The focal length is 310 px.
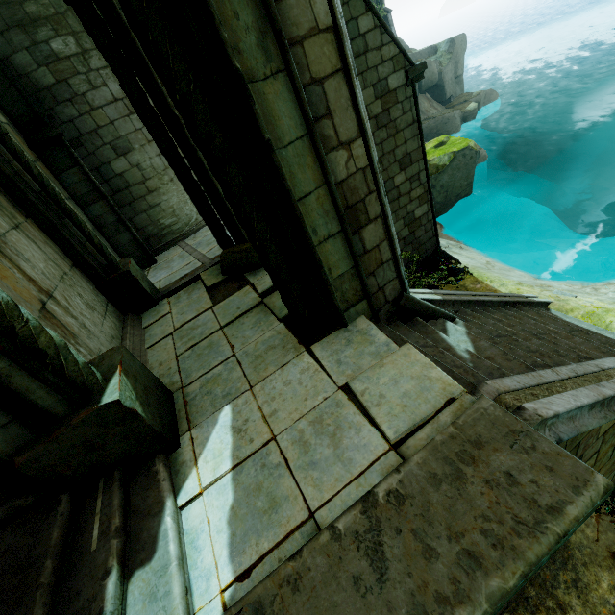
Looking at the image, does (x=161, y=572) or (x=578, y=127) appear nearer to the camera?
(x=161, y=572)

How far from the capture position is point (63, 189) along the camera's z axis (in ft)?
26.3

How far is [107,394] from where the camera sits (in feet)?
9.53

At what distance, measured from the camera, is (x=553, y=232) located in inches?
518

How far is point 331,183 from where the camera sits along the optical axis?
299 centimetres

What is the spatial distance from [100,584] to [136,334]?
13.7 ft

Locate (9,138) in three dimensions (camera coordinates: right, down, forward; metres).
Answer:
(-4.75, -2.68, 4.89)

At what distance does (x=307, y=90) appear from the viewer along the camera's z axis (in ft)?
8.73

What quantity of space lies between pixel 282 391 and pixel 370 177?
250cm

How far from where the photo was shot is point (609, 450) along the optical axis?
11.5 feet

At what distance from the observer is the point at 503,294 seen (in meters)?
6.81

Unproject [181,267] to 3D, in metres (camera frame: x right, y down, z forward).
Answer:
(-3.37, -1.06, 8.21)

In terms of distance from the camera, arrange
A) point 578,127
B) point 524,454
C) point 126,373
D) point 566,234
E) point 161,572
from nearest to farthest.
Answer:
point 524,454 < point 161,572 < point 126,373 < point 566,234 < point 578,127

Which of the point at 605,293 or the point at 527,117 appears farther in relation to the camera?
the point at 527,117

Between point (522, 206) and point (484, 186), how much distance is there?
327 cm

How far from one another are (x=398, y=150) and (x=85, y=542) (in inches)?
352

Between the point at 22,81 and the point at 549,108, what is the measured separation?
5743cm

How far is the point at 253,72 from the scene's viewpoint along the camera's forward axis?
2383 mm

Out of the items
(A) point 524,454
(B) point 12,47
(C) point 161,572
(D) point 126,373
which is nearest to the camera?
(A) point 524,454

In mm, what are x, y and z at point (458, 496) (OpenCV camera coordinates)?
(1007, 1257, 2047)

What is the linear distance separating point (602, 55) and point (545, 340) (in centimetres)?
6743

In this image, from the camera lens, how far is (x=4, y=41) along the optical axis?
23.5ft

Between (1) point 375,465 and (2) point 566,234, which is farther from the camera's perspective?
(2) point 566,234
